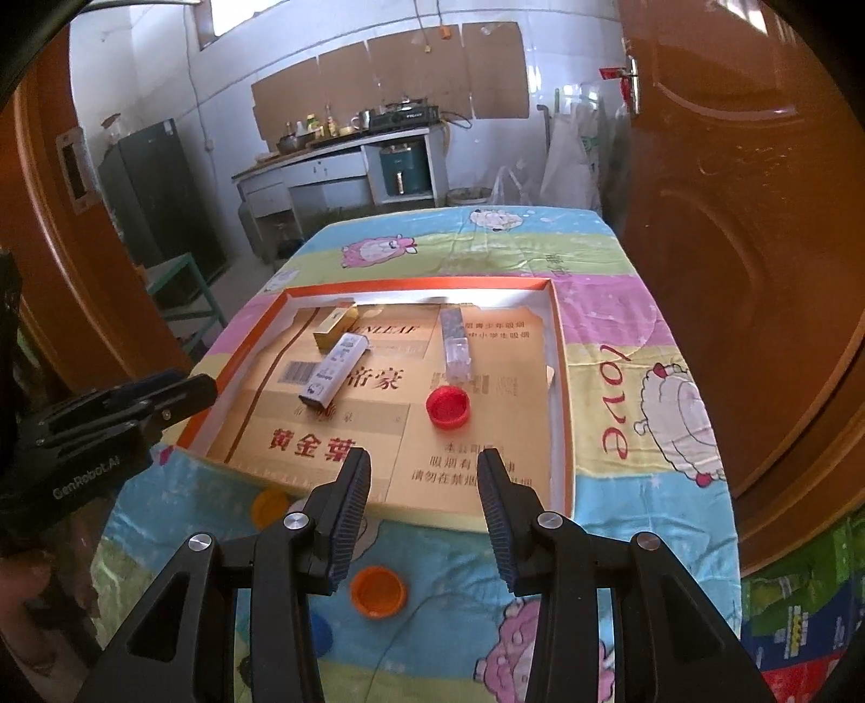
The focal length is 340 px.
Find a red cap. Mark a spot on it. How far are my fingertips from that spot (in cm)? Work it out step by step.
Where the fingertips would meet: at (429, 462), depth ≈ 12.9 cm
Red cap: at (448, 401), depth ≈ 24.1 cm
Ahead = object depth - fingertip depth = 24.1 - 12.9 = 11.2 cm
Right of the fingertips ≈ 1.5 cm
Down from the fingertips ≈ -1.4 cm
Straight-line distance = √(ahead² + right² + down²) = √(11.2² + 1.5² + (-1.4)²) = 11.4 cm
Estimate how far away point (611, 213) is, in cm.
123.4
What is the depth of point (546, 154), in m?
1.544
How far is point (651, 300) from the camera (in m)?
0.309
